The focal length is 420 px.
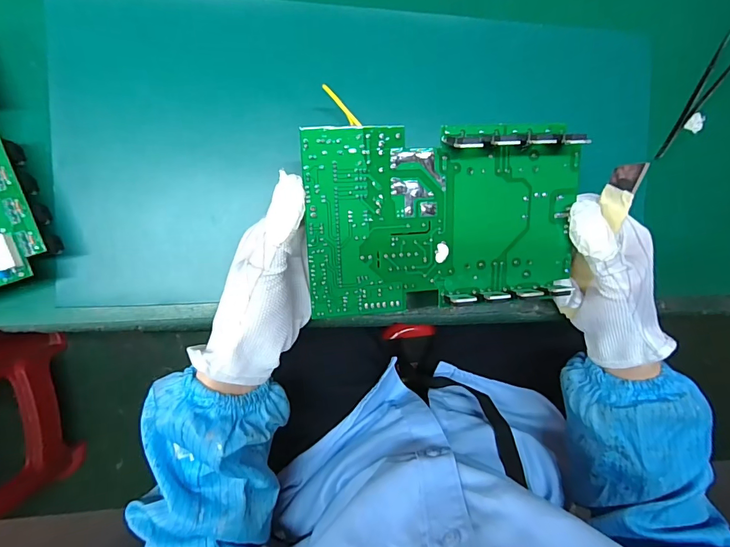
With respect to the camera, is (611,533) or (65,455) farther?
(65,455)

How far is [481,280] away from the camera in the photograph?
0.280 meters

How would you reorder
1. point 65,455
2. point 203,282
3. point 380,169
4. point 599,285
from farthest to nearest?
point 65,455
point 203,282
point 599,285
point 380,169

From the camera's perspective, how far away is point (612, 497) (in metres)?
0.341

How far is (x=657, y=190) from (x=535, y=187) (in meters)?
0.175

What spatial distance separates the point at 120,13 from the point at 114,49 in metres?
0.026

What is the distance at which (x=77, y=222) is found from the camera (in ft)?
1.003

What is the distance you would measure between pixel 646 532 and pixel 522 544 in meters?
0.148

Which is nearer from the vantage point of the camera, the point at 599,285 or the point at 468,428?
the point at 599,285

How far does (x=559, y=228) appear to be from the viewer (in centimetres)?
27.9

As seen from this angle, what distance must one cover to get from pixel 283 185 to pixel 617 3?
33.6cm

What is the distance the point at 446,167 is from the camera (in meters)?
0.259

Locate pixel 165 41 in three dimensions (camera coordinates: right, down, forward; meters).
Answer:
(-0.146, -0.170, 0.307)

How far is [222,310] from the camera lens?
27.2cm

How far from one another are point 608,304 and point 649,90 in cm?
20.8

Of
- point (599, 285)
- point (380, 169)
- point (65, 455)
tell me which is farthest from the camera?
point (65, 455)

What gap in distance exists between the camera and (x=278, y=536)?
40.3 centimetres

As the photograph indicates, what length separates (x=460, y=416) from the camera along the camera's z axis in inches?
16.93

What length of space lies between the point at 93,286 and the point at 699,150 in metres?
0.506

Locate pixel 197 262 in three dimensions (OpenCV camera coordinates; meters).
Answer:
(-0.126, -0.009, 0.316)

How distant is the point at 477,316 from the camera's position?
347mm

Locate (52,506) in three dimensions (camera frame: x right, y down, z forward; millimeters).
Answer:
(-690, 516, 932)

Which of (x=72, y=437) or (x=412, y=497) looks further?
(x=72, y=437)
